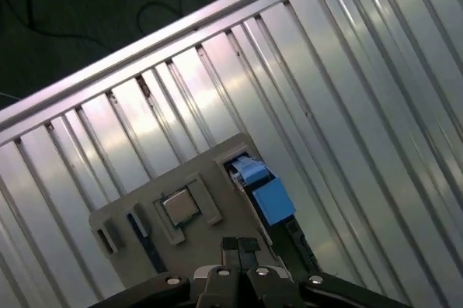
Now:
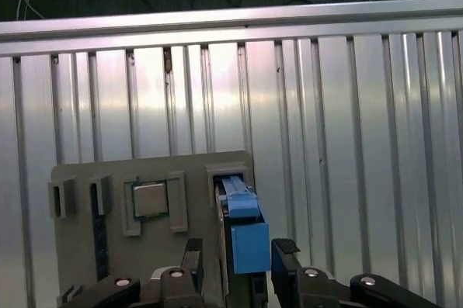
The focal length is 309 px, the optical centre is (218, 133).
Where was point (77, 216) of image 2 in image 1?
[126, 247]
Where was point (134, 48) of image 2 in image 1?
[111, 88]
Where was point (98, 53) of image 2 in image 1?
[83, 105]
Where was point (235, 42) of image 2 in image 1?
[193, 46]
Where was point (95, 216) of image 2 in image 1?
[142, 240]
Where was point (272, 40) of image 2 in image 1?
[222, 32]
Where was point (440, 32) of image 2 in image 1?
out of view
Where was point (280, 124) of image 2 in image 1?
[260, 98]
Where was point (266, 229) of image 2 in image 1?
[279, 182]
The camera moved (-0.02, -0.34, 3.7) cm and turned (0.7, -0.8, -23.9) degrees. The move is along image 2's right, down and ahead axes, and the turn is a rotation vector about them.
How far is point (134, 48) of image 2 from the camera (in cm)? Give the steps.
In image 1: (111, 88)
Lens distortion: small
Corrected for the turn = (111, 88) rotated by (-0.7, 0.8, 23.9) degrees = (142, 54)
Shift in x = 142 - 134 = 8 px, too small to triangulate
Estimated depth: about 32.9 cm
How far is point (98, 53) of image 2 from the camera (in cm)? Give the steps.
In image 1: (83, 105)
Lens distortion: small
Corrected for the turn = (83, 105) rotated by (-0.7, 0.8, 23.9) degrees = (110, 58)
Shift in x = 110 - 98 = 12 px
Pixels from centre = 110 - 218 = -108 px
Depth = (focal length * move right - pixels from centre * move ahead) / shift = (309 * (-0.02) - (-108) * 3.7) / 12 = (-6.18 - (-399.6)) / 12 = 393.42 / 12 = 32.8 cm
